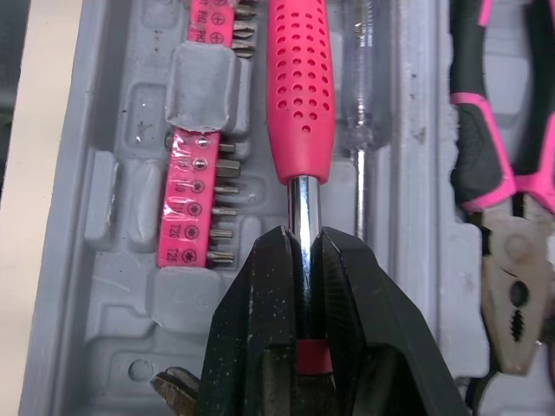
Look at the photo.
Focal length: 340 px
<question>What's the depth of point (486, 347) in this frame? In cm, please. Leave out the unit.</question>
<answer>11.5</answer>
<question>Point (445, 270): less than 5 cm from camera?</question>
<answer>no</answer>
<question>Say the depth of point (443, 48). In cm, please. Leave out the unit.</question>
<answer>12.6</answer>
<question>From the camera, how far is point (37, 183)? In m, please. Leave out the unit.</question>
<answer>0.122</answer>
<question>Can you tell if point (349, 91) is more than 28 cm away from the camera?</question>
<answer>no</answer>
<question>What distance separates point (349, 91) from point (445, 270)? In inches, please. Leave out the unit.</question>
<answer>2.9</answer>
